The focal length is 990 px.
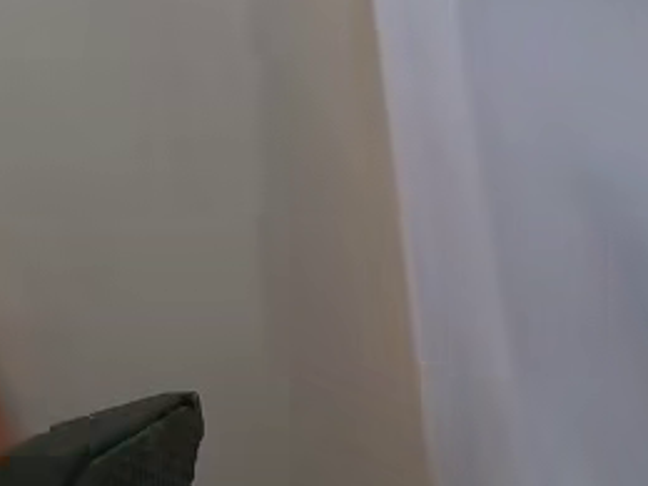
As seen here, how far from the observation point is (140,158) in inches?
5.40

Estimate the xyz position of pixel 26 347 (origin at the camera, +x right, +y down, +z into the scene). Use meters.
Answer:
(-0.035, 0.013, 0.122)

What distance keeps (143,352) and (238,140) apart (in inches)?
1.35

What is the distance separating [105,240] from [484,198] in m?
0.06

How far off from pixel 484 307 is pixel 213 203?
0.04 m

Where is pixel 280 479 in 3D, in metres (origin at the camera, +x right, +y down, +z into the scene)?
(-0.005, 0.029, 0.121)

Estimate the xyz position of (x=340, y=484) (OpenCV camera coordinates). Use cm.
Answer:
(0.2, 3.0, 12.3)

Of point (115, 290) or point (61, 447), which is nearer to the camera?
point (61, 447)

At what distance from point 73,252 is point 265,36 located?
4.5 cm

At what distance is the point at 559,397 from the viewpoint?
13.7 cm

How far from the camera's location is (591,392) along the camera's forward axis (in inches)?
5.44

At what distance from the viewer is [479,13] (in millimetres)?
163

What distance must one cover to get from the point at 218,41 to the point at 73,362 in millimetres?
53

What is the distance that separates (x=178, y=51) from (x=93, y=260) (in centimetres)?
3.5

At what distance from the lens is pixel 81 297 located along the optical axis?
0.414ft

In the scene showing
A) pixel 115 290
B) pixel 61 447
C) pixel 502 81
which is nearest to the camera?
pixel 61 447

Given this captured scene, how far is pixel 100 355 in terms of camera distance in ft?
0.41

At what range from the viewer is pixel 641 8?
6.85 inches

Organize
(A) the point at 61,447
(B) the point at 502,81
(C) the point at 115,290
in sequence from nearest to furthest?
(A) the point at 61,447 → (C) the point at 115,290 → (B) the point at 502,81

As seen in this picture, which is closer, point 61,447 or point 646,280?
point 61,447

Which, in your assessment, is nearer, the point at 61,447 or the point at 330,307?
the point at 61,447

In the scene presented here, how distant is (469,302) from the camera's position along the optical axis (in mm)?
139

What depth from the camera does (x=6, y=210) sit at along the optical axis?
5.09 inches
